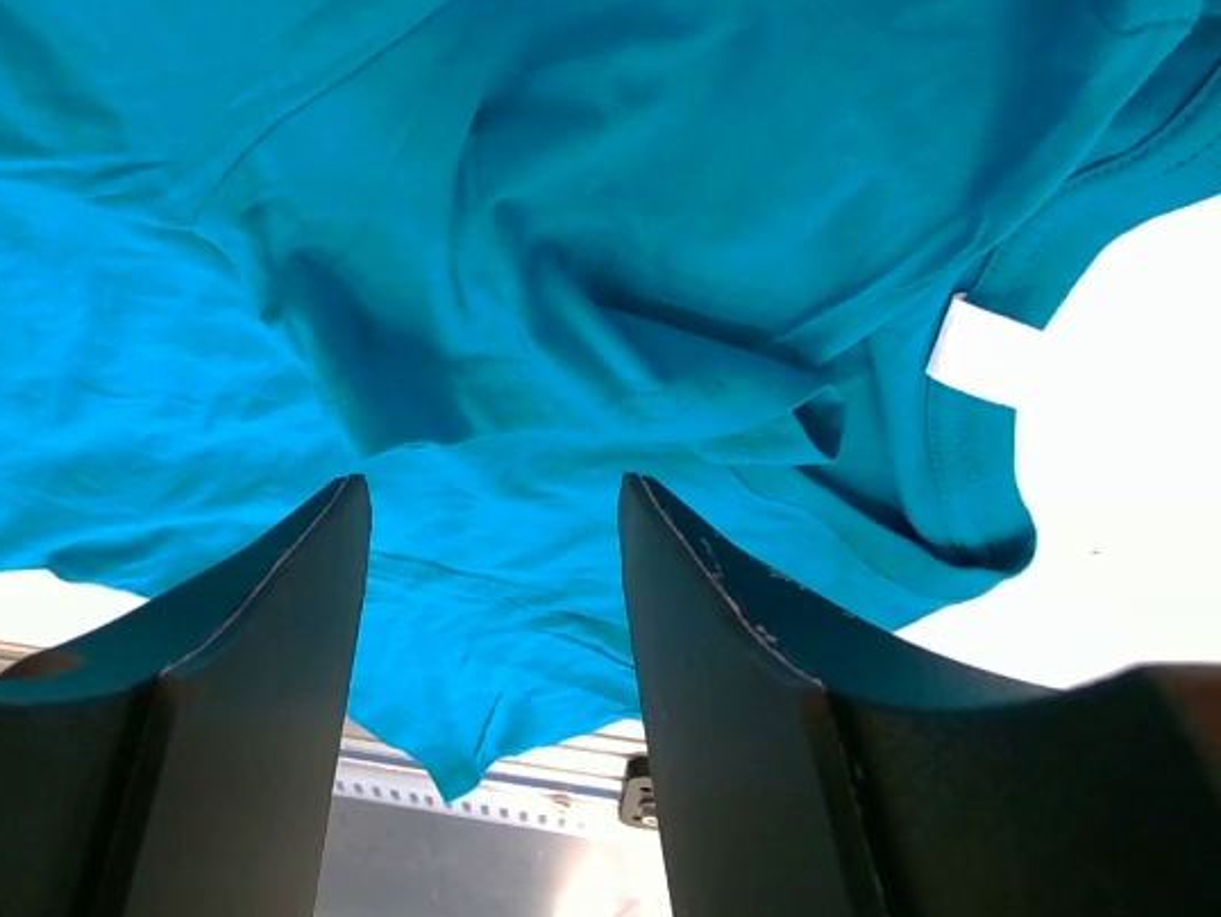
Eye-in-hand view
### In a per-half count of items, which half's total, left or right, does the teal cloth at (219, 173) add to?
Left.

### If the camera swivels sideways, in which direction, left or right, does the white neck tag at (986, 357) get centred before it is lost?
Right.

